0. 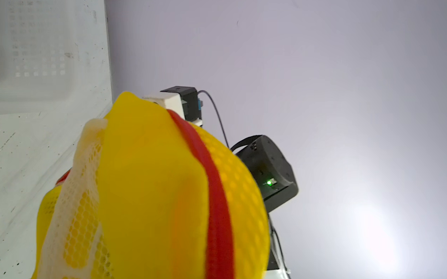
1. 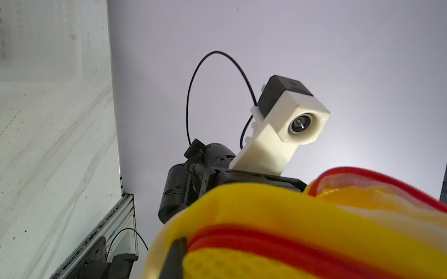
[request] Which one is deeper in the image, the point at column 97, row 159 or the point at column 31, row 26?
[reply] The point at column 97, row 159
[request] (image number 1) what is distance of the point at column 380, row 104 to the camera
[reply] 0.721 metres
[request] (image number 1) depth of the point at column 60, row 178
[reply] 0.479 metres
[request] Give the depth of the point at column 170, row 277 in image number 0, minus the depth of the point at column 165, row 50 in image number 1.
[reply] -0.656 metres
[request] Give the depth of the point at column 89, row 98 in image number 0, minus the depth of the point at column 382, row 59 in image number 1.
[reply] -0.134 metres
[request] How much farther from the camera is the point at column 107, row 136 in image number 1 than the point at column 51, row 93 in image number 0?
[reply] 0.331 metres
